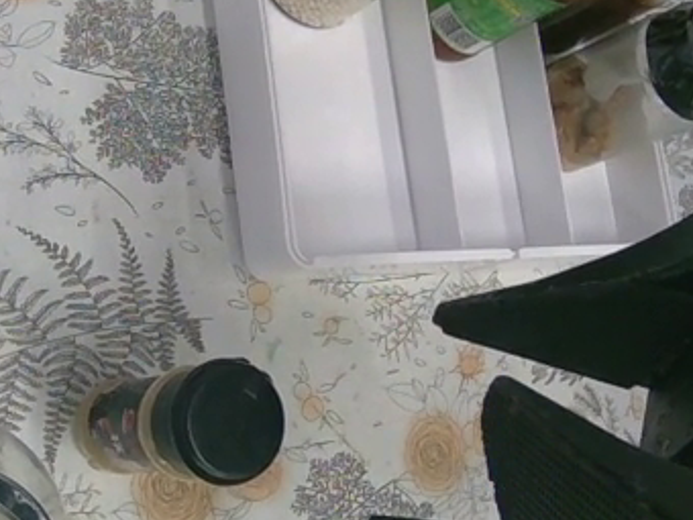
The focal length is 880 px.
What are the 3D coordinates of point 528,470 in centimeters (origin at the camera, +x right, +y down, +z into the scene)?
(2.6, 3.0, 12.9)

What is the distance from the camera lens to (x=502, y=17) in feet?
1.506

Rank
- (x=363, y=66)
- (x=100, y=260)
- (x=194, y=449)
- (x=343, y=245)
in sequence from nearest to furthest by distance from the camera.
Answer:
(x=194, y=449) < (x=100, y=260) < (x=343, y=245) < (x=363, y=66)

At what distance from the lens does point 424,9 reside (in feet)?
1.528

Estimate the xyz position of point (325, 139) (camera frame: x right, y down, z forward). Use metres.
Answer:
(-0.012, -0.061, 0.450)

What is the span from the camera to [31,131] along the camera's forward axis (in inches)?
14.36

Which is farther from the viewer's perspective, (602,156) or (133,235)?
(602,156)

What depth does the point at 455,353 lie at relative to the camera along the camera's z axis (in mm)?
478

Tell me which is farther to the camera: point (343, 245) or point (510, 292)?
point (343, 245)

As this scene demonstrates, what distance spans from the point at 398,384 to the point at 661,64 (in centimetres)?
20.7

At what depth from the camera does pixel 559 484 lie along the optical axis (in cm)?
11.8

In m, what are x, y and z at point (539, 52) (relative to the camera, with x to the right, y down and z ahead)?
(0.106, -0.116, 0.509)

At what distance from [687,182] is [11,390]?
0.473 m

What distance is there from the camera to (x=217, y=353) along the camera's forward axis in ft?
1.301

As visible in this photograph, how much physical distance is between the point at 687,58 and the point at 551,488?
382 millimetres

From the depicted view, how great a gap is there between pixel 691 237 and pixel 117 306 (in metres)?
0.227

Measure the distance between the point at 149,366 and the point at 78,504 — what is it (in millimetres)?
66

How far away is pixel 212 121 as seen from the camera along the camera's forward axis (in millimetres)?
418

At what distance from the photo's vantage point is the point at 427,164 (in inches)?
18.39

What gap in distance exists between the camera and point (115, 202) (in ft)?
1.251

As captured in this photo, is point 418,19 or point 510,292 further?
point 418,19

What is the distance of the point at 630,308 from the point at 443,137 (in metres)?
0.191

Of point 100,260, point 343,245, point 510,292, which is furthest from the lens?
point 343,245
